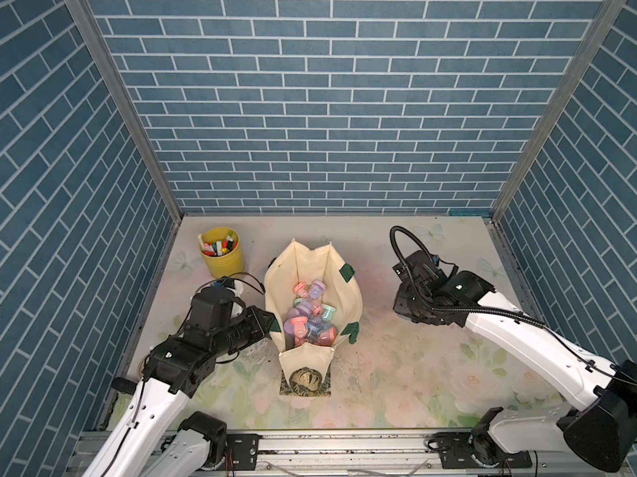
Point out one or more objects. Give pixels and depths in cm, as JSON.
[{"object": "pink hourglass", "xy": [299, 287], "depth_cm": 97.1}, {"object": "purple hourglass lying far", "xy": [315, 287], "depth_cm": 95.0}, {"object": "aluminium base rail", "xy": [298, 470], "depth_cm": 73.6}]
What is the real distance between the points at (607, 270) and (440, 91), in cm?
60.9
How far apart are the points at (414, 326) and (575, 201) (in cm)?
54.0
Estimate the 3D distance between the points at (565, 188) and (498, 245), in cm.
31.5
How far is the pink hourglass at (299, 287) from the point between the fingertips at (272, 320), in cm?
23.3
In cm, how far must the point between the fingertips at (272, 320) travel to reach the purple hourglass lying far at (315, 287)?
22.7
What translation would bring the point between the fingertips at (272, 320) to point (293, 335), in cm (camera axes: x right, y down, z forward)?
4.1, 5.2, 6.8
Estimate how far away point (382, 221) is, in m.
1.236
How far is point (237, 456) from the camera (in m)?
0.741
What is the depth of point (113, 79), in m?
0.863
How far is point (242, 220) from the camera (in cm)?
122.8
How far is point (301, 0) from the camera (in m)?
0.754
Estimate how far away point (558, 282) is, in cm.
95.1
